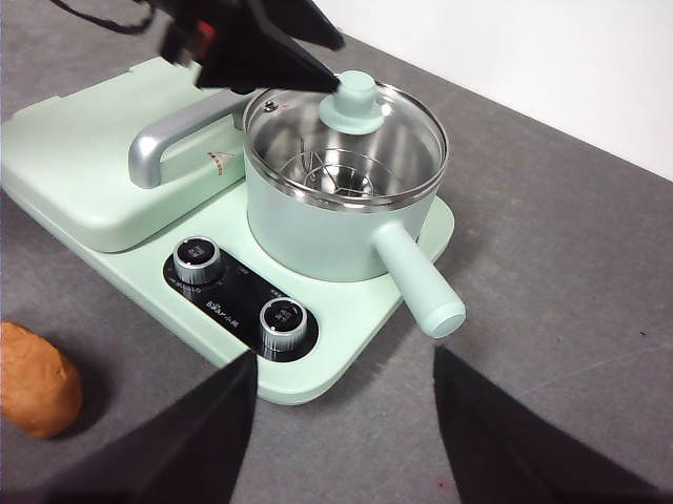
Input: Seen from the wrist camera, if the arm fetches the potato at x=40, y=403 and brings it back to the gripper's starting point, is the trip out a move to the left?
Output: yes
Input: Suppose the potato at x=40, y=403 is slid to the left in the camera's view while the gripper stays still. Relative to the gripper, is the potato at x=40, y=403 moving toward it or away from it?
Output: away from it
